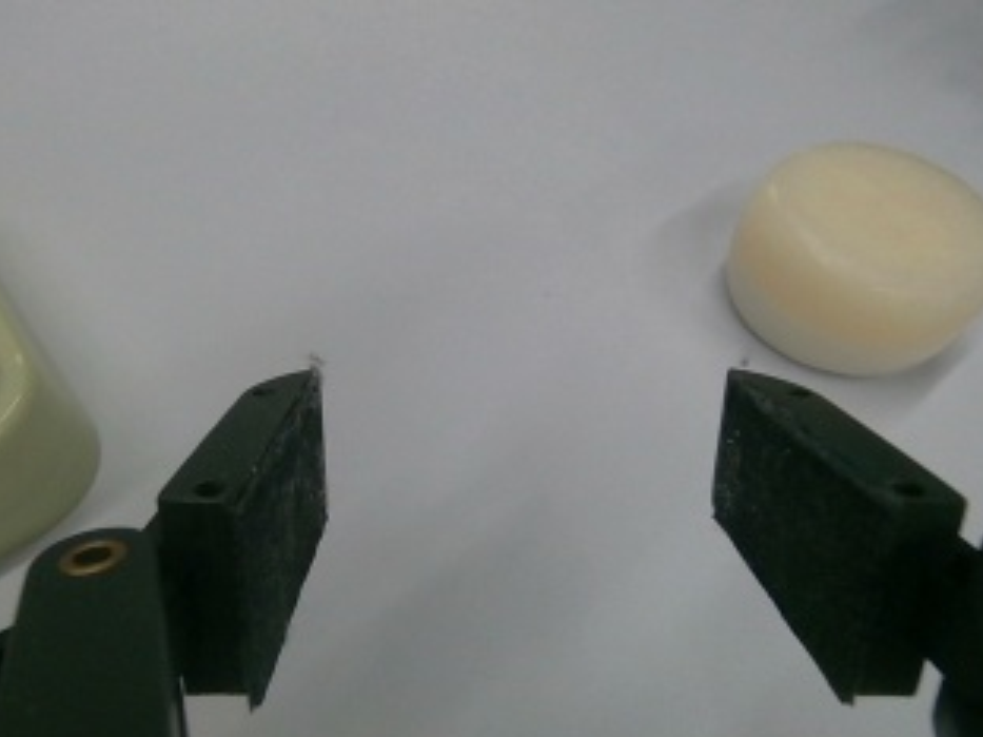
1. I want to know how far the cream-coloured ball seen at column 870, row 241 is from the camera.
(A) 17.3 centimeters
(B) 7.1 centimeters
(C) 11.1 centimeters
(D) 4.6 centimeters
A
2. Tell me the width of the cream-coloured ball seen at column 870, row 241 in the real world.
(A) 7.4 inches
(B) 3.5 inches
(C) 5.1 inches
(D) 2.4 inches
D
